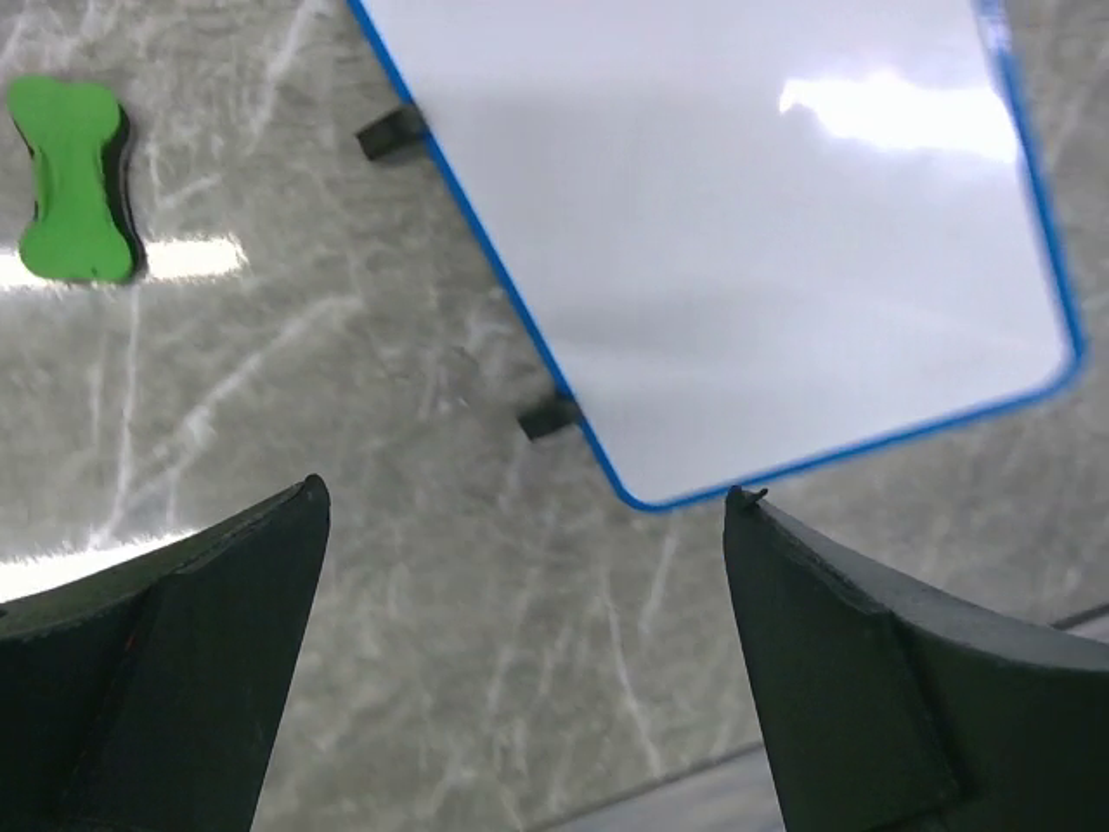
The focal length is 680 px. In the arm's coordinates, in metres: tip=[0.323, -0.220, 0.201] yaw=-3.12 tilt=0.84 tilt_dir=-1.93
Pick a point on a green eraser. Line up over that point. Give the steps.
Green eraser: at (75, 129)
Where the gripper would land: (387, 412)
Gap right in the image ≈ -0.118 m
Gap up in the image ≈ 0.113 m
Image right, in the arm's axes = (cos(yaw), sin(yaw)) = (cos(-3.12), sin(-3.12)) = (-1.000, -0.022)
Image up, in the arm's axes = (-sin(yaw), cos(yaw)) = (0.022, -1.000)
Move = gap right × image right + gap up × image up = -0.118 × (-1.000, -0.022) + 0.113 × (0.022, -1.000) = (0.120, -0.110) m
New position = tip + move = (0.323, -0.220) + (0.120, -0.110) = (0.443, -0.330) m
Distance to move = √(0.120² + (-0.110)²) = 0.163 m
Lined up to begin with (within 0.02 m)? 0.163 ≥ 0.02, so no
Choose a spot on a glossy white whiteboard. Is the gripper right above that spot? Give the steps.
Glossy white whiteboard: at (759, 221)
Where the gripper would land: (387, 412)
Gap right in the image ≈ 0.130 m
Gap up in the image ≈ 0.084 m
Image right, in the arm's axes = (cos(yaw), sin(yaw)) = (cos(-3.12), sin(-3.12)) = (-1.000, -0.022)
Image up, in the arm's axes = (-sin(yaw), cos(yaw)) = (0.022, -1.000)
Move = gap right × image right + gap up × image up = 0.130 × (-1.000, -0.022) + 0.084 × (0.022, -1.000) = (-0.128, -0.087) m
New position = tip + move = (0.323, -0.220) + (-0.128, -0.087) = (0.195, -0.307) m
Distance to move = √((-0.128)² + (-0.087)²) = 0.155 m
Lined up (within 0.02 m)? 0.155 ≥ 0.02, so no
